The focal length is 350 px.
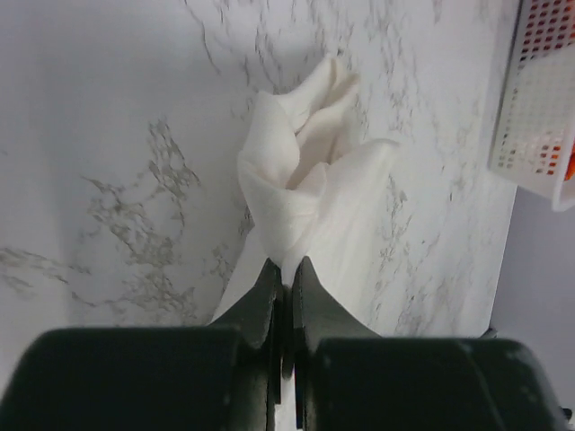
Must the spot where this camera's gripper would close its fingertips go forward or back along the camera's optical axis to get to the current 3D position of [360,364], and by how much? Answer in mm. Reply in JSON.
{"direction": "back", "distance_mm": 118}

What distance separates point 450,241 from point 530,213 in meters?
0.307

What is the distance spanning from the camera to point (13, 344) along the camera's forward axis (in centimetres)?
18.3

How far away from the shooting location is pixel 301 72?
263mm

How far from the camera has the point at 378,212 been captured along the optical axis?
37.5 centimetres

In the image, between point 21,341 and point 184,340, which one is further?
point 21,341

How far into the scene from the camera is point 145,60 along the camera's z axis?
0.191 m

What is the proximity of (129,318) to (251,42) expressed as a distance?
0.194 metres

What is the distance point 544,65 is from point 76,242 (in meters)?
0.563

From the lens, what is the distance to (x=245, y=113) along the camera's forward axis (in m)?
0.240

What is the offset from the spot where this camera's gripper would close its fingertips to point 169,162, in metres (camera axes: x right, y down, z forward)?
(-0.073, -0.051, 0.065)

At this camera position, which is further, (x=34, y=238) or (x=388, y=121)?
(x=388, y=121)

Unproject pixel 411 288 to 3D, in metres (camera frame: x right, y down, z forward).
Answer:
(0.159, 0.097, 0.472)

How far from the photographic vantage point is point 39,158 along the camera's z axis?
0.171 metres

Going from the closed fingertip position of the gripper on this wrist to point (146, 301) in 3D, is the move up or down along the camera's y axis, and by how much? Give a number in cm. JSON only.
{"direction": "down", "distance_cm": 3.6}

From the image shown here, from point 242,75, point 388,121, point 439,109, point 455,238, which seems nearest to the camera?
point 242,75

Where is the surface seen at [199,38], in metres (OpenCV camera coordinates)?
(-0.055, -0.106, 0.207)

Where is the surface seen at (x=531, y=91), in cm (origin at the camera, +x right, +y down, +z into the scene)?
(32.5, -17.1, 47.4)

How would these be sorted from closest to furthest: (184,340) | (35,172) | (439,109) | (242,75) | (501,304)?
(184,340) → (35,172) → (242,75) → (439,109) → (501,304)

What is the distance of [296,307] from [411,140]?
0.339 metres

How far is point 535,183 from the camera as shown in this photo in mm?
484

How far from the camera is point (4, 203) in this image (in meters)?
0.166

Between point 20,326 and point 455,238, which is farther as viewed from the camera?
point 455,238

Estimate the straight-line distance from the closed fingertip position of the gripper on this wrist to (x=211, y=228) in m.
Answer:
0.111

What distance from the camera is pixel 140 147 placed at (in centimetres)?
20.1

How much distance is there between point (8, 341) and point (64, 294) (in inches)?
1.27

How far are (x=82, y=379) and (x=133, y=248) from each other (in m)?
0.197
